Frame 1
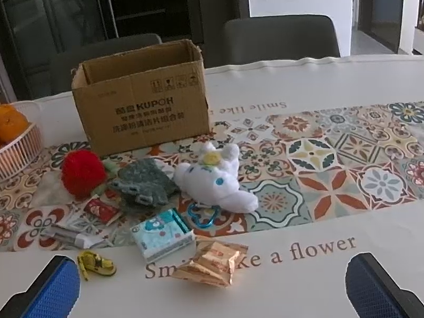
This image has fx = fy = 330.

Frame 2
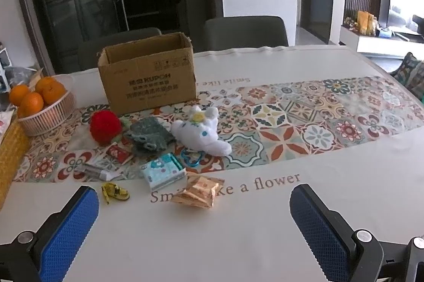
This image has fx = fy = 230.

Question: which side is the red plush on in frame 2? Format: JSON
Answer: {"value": "left"}

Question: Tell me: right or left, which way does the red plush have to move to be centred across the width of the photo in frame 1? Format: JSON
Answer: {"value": "right"}

